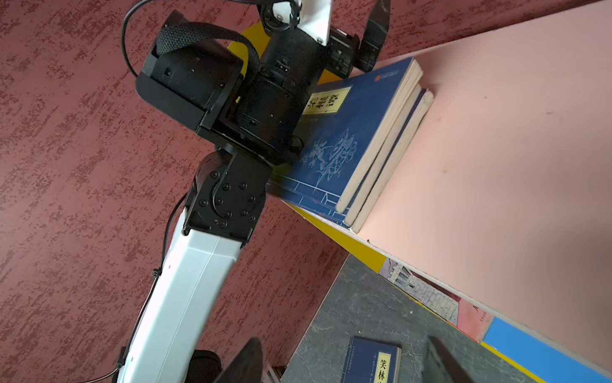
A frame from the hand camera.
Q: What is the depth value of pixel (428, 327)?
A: Around 53.2 cm
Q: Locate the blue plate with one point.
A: Not visible
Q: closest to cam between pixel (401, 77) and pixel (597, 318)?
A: Pixel (597, 318)
